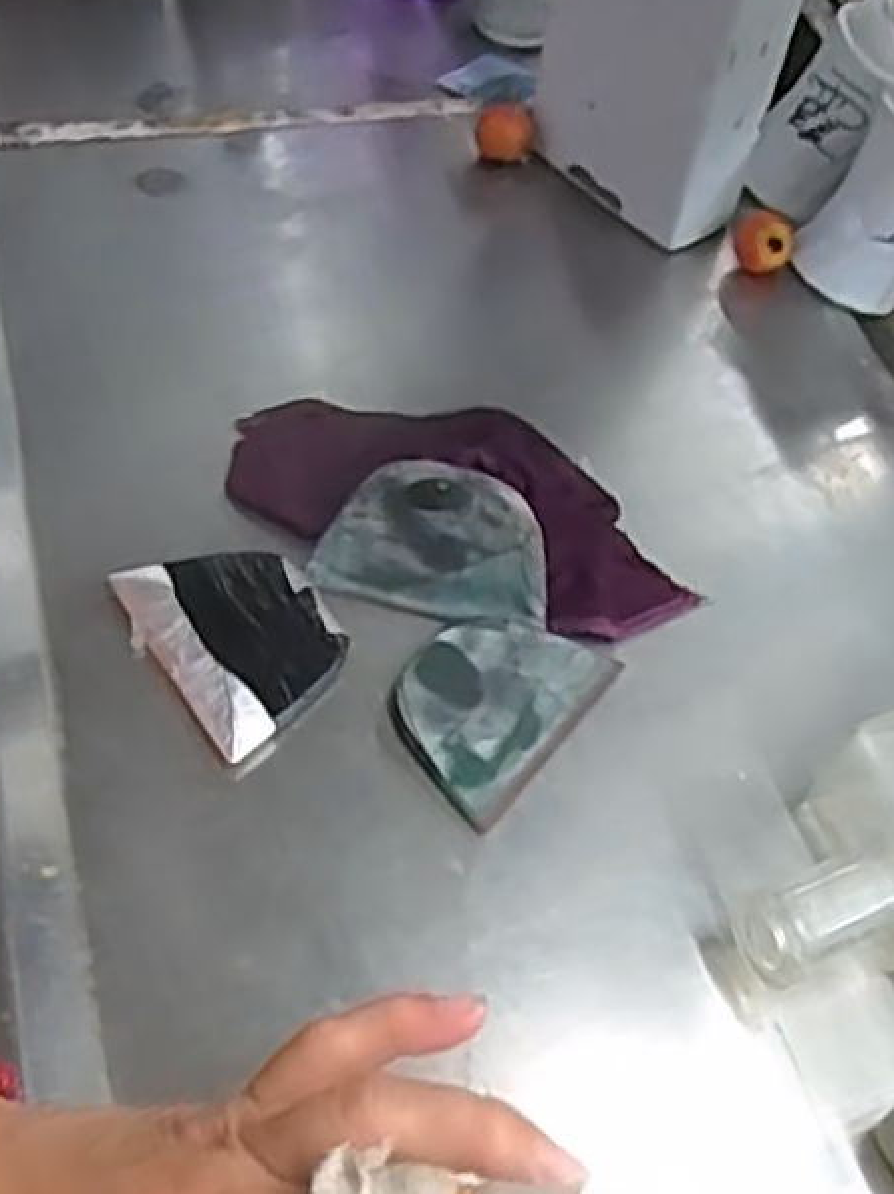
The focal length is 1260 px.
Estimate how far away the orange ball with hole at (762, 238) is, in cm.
60.1
